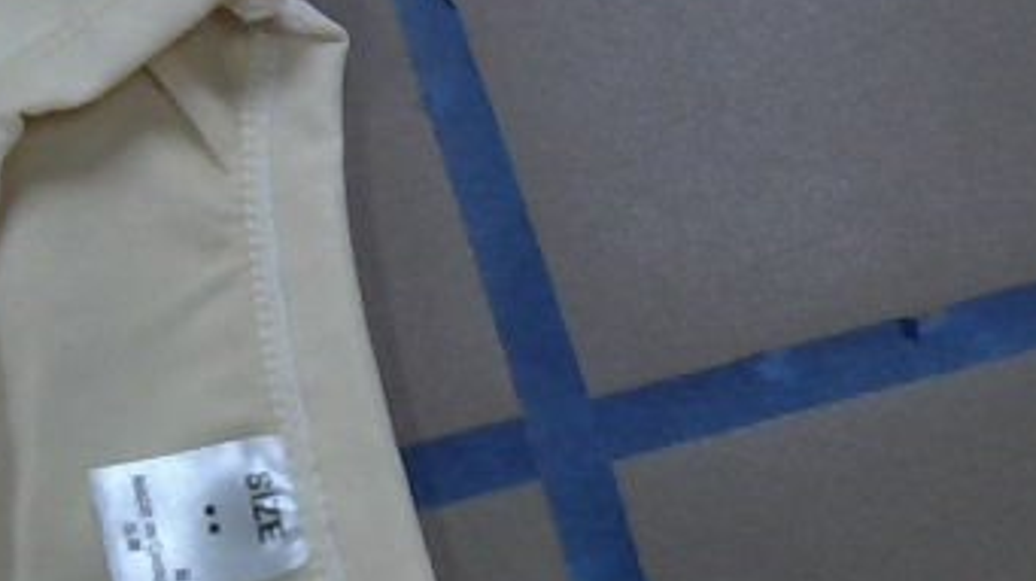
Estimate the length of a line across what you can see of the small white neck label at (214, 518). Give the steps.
Actual size ~ 2.6 cm
Opposite edges: (106, 543), (292, 501)
Size in the image = sqrt((292 - 106)**2 + (543 - 501)**2) = 191 px
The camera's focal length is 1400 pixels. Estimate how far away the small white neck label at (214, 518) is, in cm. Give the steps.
Depth = focal length * actual size / size in the image = 1400 * 2.6 / 191 = 19.1 cm
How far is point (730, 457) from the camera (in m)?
0.193
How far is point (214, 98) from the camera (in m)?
0.221
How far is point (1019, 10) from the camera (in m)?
0.221
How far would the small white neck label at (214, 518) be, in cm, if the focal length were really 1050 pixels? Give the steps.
Depth = focal length * actual size / size in the image = 1050 * 2.6 / 191 = 14.3 cm
